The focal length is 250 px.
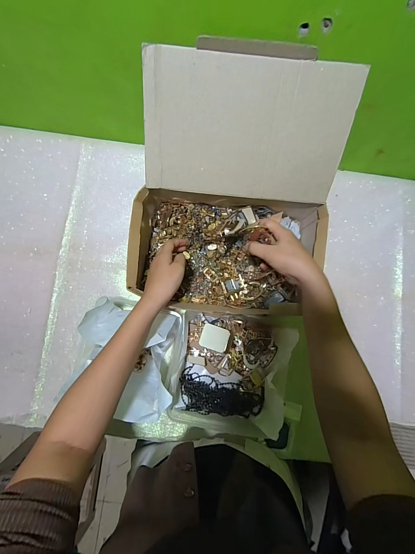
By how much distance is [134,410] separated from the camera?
1.347ft

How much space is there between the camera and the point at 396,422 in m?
0.49

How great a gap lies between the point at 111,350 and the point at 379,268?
0.54 m

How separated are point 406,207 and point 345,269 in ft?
0.62

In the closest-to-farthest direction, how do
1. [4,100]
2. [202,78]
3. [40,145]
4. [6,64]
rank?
[202,78], [6,64], [4,100], [40,145]

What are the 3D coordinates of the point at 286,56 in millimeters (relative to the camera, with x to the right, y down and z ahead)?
(106, -296, 340)

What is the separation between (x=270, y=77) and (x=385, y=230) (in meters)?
0.39

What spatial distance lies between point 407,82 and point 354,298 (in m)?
0.37

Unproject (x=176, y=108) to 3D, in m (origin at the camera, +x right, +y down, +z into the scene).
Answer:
(-0.048, -0.256, 0.386)

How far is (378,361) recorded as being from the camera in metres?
0.51

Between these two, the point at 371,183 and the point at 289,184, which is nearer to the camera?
the point at 289,184

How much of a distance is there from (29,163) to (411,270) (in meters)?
0.85

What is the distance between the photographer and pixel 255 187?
43.6 centimetres

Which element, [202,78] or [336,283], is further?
[336,283]

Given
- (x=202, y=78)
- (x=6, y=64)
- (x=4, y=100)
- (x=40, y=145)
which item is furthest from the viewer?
(x=40, y=145)

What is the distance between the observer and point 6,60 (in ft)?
1.34

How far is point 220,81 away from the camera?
1.195 ft

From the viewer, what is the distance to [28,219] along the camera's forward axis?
531 mm

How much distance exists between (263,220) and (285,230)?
38mm

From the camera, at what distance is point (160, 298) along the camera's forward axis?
1.213ft

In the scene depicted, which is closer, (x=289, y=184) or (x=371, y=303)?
(x=289, y=184)

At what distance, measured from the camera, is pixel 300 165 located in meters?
0.42

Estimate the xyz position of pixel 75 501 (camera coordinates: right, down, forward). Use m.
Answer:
(-0.131, 0.223, 0.251)
